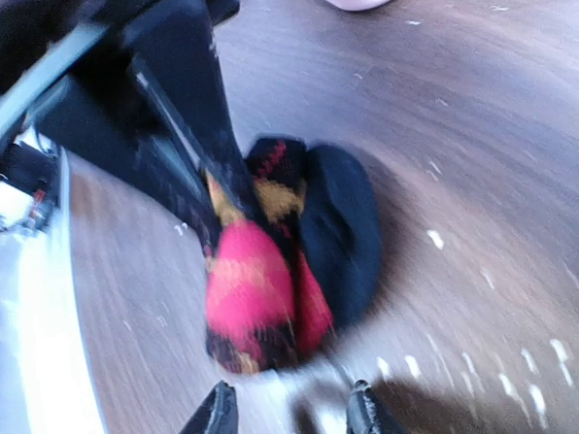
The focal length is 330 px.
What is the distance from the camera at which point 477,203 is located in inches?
3.91

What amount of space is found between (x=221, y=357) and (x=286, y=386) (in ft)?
0.11

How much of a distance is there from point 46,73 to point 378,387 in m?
0.13

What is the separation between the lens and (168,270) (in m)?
0.17

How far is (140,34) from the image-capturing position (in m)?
0.07

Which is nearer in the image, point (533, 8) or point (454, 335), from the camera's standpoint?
point (454, 335)

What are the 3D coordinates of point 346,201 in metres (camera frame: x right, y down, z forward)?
(0.020, -0.005, 0.115)

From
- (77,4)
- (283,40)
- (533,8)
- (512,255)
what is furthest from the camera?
(283,40)

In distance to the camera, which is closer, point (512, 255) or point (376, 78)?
point (512, 255)

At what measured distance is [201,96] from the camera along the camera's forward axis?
0.08 meters

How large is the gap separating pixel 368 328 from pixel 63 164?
438 millimetres

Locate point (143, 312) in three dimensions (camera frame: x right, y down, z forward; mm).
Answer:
(-81, 52, 165)

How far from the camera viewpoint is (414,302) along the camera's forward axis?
99 millimetres

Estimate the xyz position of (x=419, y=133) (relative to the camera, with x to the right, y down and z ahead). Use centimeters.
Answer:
(5.1, -3.3, 12.1)

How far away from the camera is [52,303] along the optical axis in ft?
0.78

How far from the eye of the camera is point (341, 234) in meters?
0.11

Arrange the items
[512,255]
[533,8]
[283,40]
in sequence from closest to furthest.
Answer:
1. [512,255]
2. [533,8]
3. [283,40]

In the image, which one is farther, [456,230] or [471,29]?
[471,29]

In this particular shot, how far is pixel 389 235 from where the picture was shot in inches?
4.43

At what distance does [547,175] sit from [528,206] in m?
0.01

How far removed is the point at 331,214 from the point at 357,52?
0.322 ft

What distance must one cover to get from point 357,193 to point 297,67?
103 mm

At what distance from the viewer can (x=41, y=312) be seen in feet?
0.81
